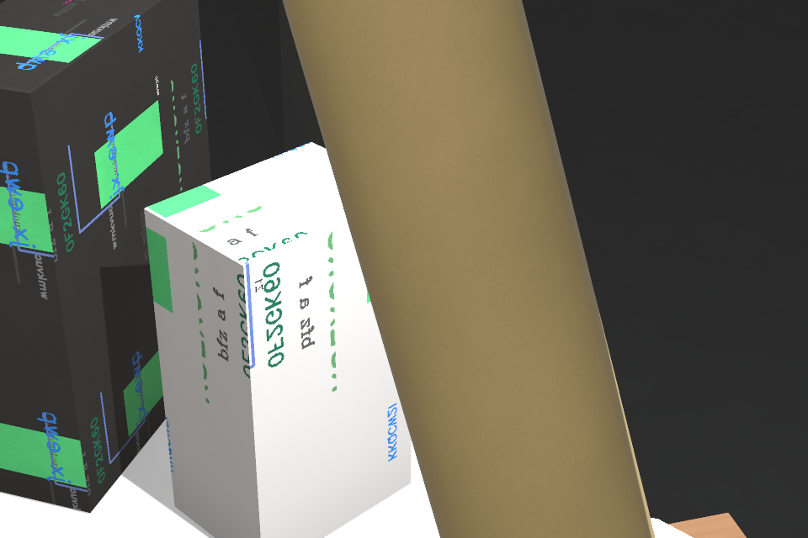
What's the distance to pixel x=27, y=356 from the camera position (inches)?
23.4 inches

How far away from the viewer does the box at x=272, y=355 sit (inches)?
21.6 inches

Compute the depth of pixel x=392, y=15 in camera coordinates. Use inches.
10.7 inches

